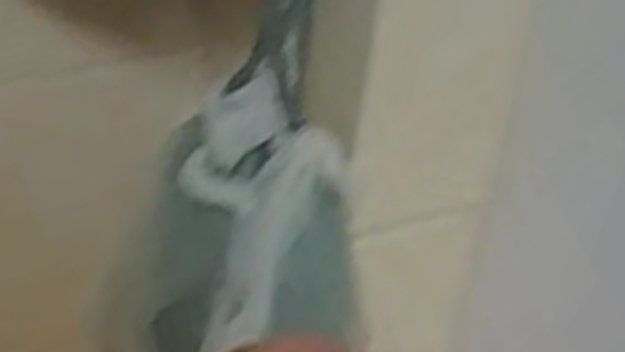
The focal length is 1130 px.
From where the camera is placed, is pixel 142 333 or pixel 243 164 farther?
pixel 142 333

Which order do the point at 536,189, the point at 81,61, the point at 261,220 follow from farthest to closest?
the point at 81,61 → the point at 536,189 → the point at 261,220

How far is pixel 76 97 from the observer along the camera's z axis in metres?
0.940

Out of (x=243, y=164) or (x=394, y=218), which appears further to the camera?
(x=394, y=218)

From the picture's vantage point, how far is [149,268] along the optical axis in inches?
30.92

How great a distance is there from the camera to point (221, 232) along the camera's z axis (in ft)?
2.338

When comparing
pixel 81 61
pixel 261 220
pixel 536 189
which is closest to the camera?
pixel 261 220

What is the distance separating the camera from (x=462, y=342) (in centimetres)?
85.2

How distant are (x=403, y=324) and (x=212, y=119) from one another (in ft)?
0.882

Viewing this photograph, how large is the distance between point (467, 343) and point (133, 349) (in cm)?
24.7

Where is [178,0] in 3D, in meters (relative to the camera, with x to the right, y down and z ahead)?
(-0.106, -0.138, 0.892)

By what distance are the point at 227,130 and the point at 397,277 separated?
215 mm

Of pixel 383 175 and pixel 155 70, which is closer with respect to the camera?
pixel 383 175

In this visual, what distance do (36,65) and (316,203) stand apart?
1.091 feet

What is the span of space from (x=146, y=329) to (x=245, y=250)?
15.4 centimetres

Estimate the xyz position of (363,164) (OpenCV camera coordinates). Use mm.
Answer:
(34, -8, 751)

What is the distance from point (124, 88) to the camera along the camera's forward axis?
94.3cm

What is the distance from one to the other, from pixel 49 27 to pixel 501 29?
1.202 feet

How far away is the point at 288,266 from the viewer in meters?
0.701

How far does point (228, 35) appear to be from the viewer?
0.932m

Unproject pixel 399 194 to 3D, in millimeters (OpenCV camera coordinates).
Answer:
(60, 13, 781)

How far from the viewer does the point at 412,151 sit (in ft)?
2.484

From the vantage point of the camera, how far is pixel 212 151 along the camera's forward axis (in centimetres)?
70.4
